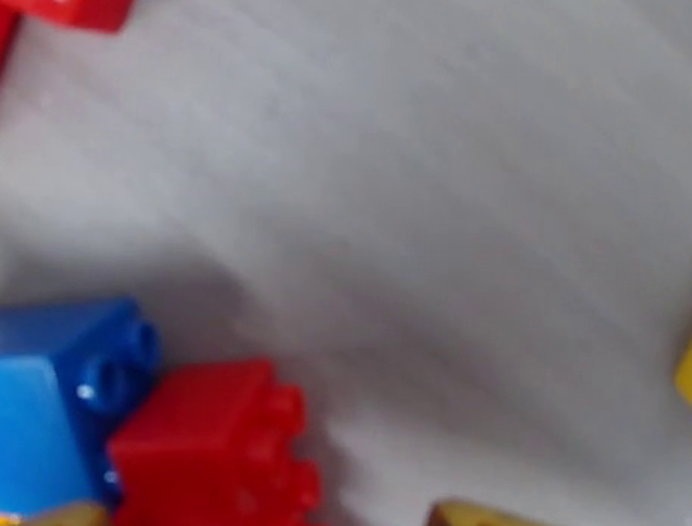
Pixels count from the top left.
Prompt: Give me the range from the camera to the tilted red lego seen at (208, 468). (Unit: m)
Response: About 0.08 metres.

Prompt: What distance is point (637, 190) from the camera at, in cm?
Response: About 10 centimetres.

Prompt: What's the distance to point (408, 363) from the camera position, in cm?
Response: About 11 centimetres.

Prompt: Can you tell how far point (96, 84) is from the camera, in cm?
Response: About 10 centimetres.

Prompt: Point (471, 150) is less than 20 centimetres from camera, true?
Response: Yes.

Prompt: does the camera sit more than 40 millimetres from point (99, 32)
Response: Yes.

